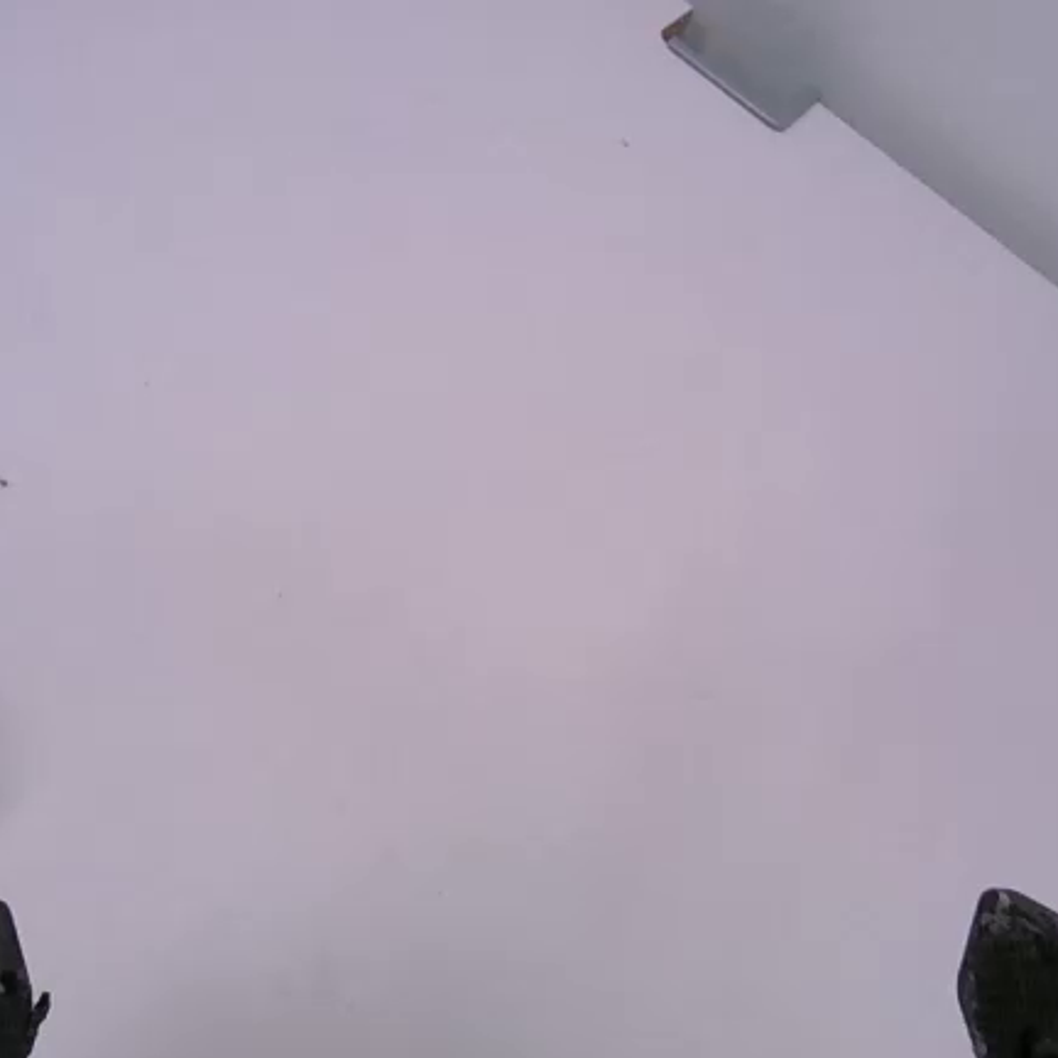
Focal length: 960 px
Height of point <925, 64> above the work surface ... 2.2 cm
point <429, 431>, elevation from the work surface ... 0.0 cm
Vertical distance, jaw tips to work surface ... 15.1 cm
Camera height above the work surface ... 25.0 cm
